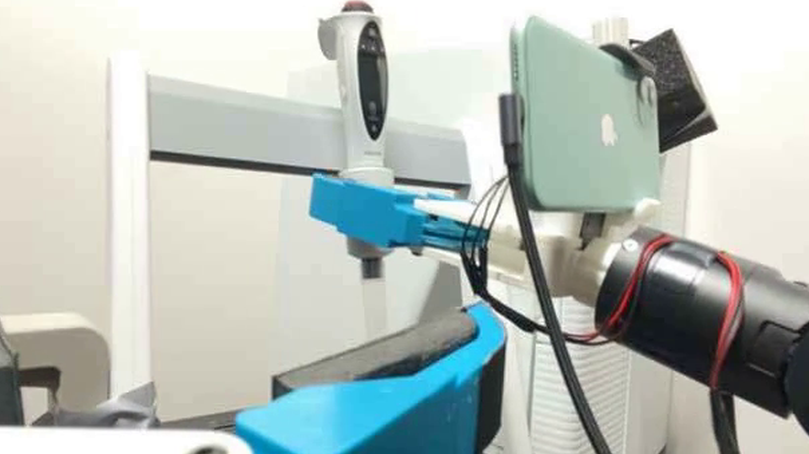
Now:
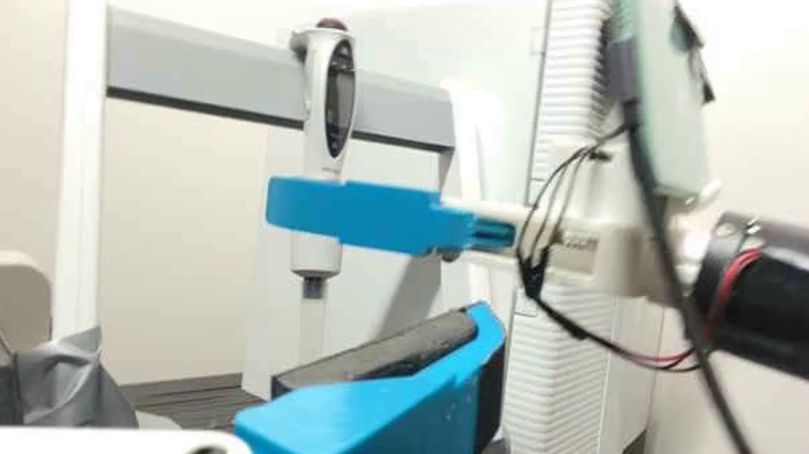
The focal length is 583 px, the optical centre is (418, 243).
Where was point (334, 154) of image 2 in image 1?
moved
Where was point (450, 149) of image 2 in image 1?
[466, 186]
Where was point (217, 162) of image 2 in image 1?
[229, 201]
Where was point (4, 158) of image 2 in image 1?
[24, 209]
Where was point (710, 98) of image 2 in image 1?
[713, 126]
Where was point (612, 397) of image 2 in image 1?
[633, 417]
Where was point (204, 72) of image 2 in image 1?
[237, 131]
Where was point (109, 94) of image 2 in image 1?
[152, 157]
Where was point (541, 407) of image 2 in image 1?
[569, 434]
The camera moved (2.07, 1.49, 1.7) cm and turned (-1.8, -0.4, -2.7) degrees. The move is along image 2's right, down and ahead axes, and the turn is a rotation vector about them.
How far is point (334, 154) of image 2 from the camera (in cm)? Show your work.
In image 1: it moved, so can't triangulate
Depth: about 37.8 cm
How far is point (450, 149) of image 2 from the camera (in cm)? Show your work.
In image 1: (466, 186)
Lens distortion: small
With the camera's turn undone = (466, 186) rotated by (1.8, 0.4, 2.7) degrees = (473, 170)
Parallax in x = 473 - 450 = 23 px
Pixels from centre = 473 - 418 = 55 px
Depth = (focal length * move right - pixels from centre * move ahead) / parallax = (583 * 2.07 - 55 * 1.7) / 23 = (1206.81 - 93.5) / 23 = 1113.31 / 23 = 48.4 cm
